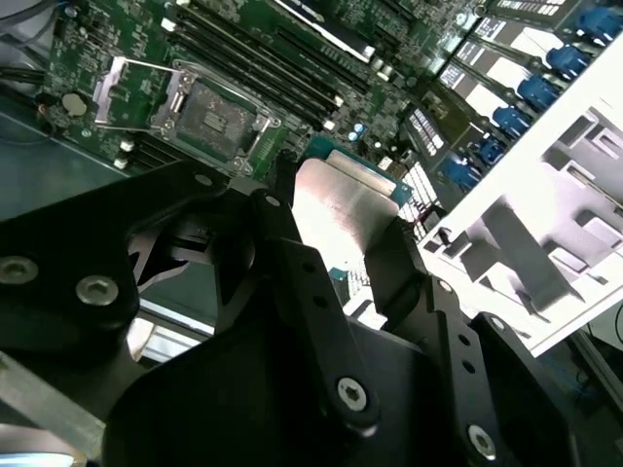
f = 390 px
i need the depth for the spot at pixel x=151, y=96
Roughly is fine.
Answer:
0.34 m
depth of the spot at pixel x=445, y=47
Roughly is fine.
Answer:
0.31 m
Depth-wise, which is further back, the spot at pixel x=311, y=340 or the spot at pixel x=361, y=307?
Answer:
The spot at pixel x=361, y=307
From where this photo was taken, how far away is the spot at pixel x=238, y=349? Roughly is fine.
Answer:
0.07 m
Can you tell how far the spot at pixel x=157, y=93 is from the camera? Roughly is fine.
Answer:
0.34 m
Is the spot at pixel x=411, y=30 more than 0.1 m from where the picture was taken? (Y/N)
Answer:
Y
